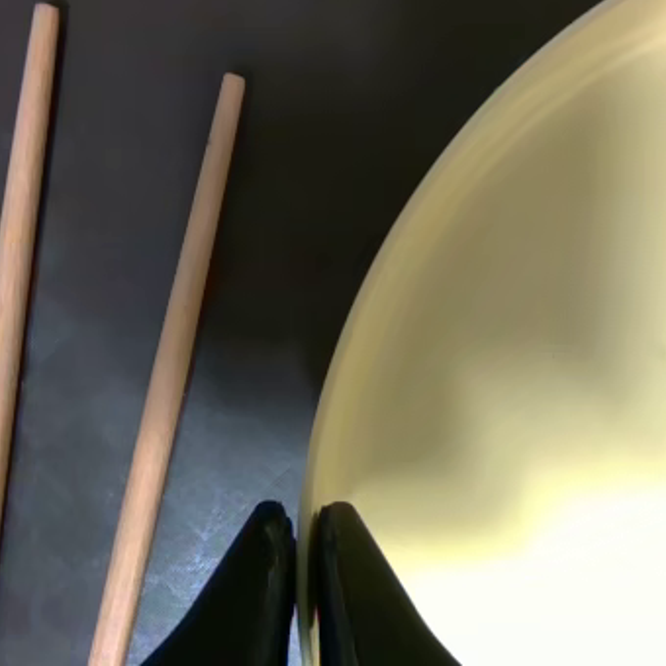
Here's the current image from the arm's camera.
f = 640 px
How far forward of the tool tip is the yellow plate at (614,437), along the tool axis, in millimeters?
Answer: 9 mm
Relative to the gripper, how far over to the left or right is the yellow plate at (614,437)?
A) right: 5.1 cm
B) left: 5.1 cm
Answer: A
